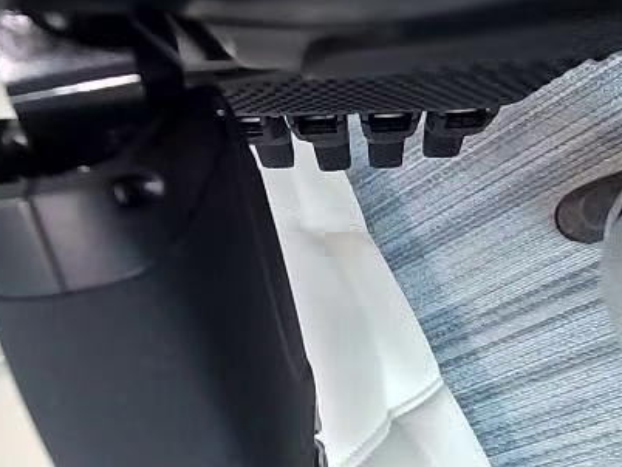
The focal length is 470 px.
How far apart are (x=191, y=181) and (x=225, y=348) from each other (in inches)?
0.76

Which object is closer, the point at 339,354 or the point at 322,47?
the point at 322,47

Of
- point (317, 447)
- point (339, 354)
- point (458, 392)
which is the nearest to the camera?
point (317, 447)

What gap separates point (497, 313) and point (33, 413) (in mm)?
609

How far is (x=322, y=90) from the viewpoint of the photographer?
0.071 meters

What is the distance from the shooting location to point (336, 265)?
1.443 ft

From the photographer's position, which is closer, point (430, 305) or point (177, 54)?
point (177, 54)

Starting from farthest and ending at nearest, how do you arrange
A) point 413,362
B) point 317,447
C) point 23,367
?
1. point 413,362
2. point 317,447
3. point 23,367

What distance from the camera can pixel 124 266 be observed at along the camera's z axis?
0.046 meters

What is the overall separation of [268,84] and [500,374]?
615 millimetres

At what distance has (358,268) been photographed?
476 mm

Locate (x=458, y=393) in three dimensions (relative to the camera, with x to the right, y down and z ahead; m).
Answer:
(0.199, 0.215, 0.613)

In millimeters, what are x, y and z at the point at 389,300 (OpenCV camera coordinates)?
(87, 74, 507)

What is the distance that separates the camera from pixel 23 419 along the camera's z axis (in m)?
0.422

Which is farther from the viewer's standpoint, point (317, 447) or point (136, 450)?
point (317, 447)

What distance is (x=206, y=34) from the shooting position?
0.053 metres

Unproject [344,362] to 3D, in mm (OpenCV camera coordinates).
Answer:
(27, 102, 366)

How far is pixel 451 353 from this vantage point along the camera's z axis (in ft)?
2.023

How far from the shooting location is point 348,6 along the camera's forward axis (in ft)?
0.151

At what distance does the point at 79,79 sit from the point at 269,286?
0.110ft

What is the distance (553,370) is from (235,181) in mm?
619

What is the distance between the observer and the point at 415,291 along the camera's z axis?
0.638 metres

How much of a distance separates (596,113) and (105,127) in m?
0.616
